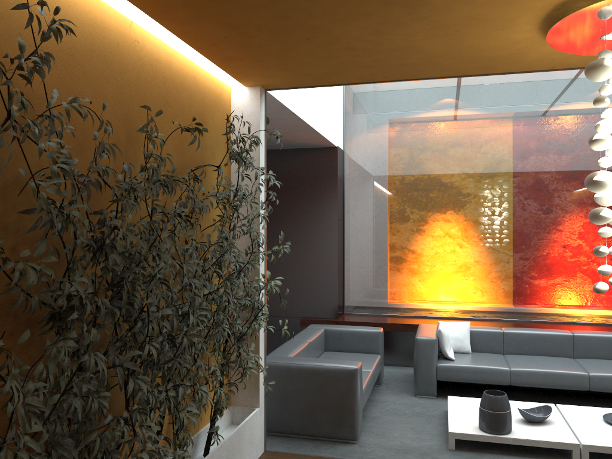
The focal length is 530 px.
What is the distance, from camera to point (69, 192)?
2.46 meters

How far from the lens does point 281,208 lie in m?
7.57

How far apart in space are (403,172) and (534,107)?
193 cm

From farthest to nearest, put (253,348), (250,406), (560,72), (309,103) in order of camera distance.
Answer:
(560,72), (309,103), (250,406), (253,348)

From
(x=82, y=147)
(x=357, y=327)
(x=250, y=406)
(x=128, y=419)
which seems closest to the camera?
(x=82, y=147)

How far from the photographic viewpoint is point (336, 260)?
7.36 m

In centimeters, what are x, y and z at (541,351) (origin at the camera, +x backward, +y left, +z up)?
(-613, -272, -141)

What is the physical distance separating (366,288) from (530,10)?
17.5 feet

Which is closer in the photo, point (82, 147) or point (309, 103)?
point (82, 147)

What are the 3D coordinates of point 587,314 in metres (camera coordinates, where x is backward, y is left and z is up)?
(-7.00, -3.72, -1.12)

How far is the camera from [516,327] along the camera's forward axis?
6.78m

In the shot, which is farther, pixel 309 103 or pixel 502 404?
pixel 309 103

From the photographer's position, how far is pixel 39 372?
1.67 meters

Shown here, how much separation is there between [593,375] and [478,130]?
3.51m

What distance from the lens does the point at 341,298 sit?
765cm

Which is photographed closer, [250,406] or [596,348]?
[250,406]

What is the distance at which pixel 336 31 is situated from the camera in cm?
313

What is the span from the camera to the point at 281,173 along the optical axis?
7.57 metres

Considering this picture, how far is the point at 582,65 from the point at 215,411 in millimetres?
3577

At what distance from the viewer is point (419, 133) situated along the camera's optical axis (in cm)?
756

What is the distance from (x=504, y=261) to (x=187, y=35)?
5566 millimetres

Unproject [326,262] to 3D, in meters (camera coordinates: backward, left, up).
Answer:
(-7.40, -0.28, -0.46)

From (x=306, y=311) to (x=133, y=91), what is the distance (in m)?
4.99
